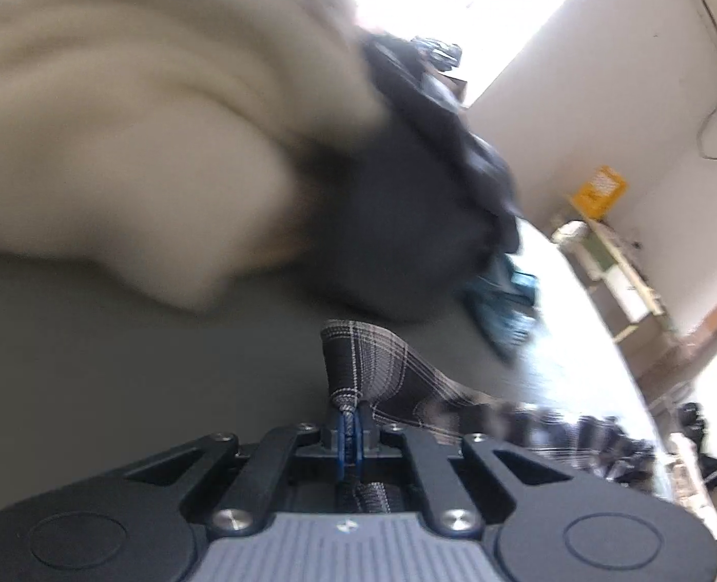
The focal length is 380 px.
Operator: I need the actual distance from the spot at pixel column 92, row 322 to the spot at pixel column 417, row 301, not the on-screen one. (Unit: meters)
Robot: 0.21
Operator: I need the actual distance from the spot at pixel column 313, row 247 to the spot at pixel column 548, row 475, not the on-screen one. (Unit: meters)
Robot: 0.18
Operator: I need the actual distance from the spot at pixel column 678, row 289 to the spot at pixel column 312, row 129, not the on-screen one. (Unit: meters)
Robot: 1.89
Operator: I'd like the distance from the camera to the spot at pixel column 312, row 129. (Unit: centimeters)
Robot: 23
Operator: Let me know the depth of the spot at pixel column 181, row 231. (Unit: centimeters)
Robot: 16
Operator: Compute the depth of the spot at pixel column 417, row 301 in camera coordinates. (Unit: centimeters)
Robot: 27
